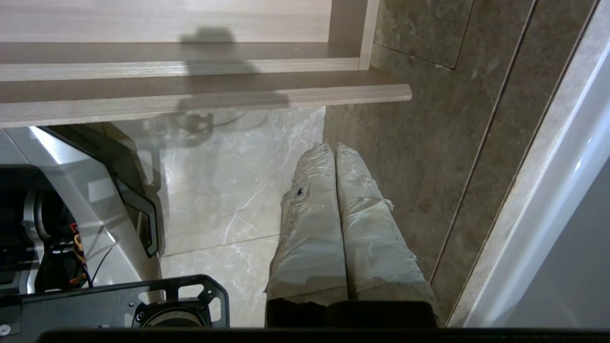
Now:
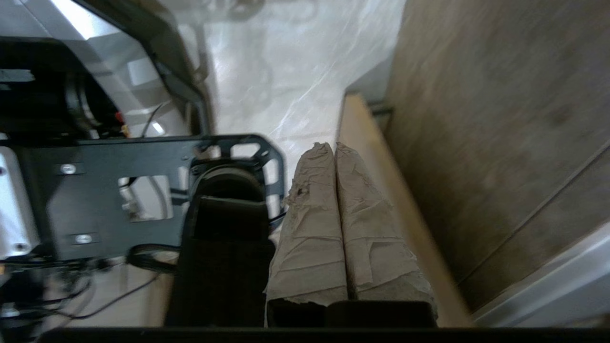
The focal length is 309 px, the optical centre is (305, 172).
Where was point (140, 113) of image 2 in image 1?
[94, 225]
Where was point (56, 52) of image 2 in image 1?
[28, 174]
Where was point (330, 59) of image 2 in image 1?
[268, 172]
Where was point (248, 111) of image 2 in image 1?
[195, 219]
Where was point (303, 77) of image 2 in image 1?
[245, 187]
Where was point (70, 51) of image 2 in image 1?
[43, 174]
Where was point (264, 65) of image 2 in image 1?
[211, 179]
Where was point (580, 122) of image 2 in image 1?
[436, 210]
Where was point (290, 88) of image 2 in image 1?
[235, 197]
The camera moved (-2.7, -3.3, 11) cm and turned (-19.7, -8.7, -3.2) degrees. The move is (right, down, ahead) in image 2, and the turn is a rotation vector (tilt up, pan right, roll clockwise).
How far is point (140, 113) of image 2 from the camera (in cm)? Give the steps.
Same point in image 1: (94, 225)
Lens distortion: small
Corrected for the turn = (94, 225) rotated by (19.7, 8.7, 3.2) degrees = (156, 108)
Parallax in x = 156 - 140 = 16 px
Pixels from centre = 156 - 305 = -149 px
Depth = (focal length × move right - pixels from centre × move ahead) / parallax = (309 × (-2.7) - (-149) × 11) / 16 = (-834.3 - (-1639)) / 16 = 804.7 / 16 = 50.3 cm
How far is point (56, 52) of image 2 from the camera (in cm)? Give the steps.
Same point in image 1: (28, 174)
Lens distortion: small
Corrected for the turn = (28, 174) rotated by (19.7, 8.7, 3.2) degrees = (92, 56)
Parallax in x = 92 - 56 = 36 px
Pixels from centre = 92 - 305 = -213 px
Depth = (focal length × move right - pixels from centre × move ahead) / parallax = (309 × (-2.7) - (-213) × 11) / 36 = (-834.3 - (-2343)) / 36 = 1508.7 / 36 = 41.9 cm
